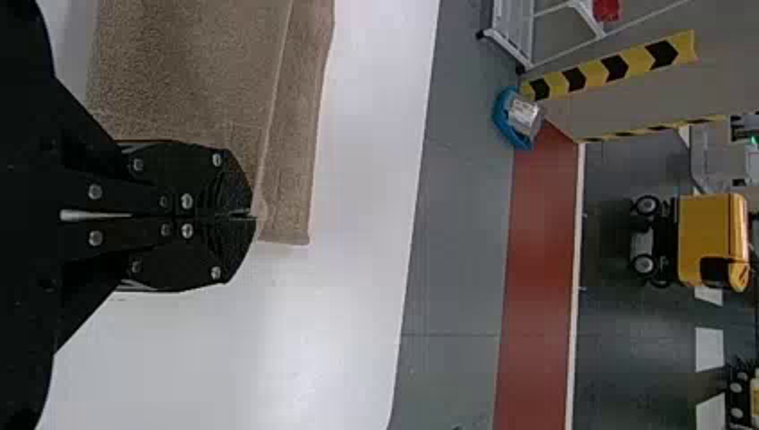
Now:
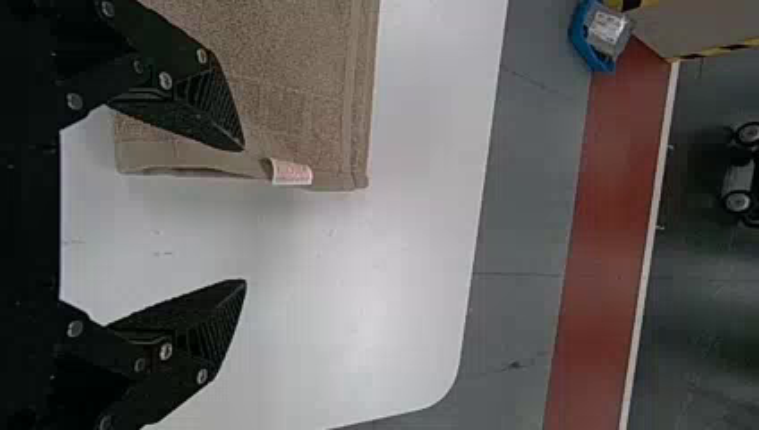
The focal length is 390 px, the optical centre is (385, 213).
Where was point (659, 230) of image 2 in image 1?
[582, 291]
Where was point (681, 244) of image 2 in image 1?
[601, 304]
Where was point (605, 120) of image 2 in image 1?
[528, 191]
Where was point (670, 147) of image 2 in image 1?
[584, 216]
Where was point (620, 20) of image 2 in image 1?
[533, 107]
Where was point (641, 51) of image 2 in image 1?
[553, 133]
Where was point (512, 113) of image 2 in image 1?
[446, 183]
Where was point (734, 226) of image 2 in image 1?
[644, 286]
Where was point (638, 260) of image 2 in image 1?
[565, 319]
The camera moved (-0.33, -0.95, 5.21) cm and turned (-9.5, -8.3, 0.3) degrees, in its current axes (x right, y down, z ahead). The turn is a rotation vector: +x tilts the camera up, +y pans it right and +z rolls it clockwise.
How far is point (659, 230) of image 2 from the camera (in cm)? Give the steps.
Match in image 1: (582, 291)
Lens distortion: small
Without the rotation = (582, 291) rotated by (9.5, 8.3, -0.3) degrees = (654, 228)
Shift in x = 654 − 659 = -5 px, too small to triangulate
Depth ≈ 246.1 cm
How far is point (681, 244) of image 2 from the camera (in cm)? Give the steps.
Match in image 1: (601, 304)
Lens distortion: small
Without the rotation = (601, 304) rotated by (9.5, 8.3, -0.3) degrees = (675, 242)
Shift in x = 675 − 681 = -6 px, too small to triangulate
Depth ≈ 267.5 cm
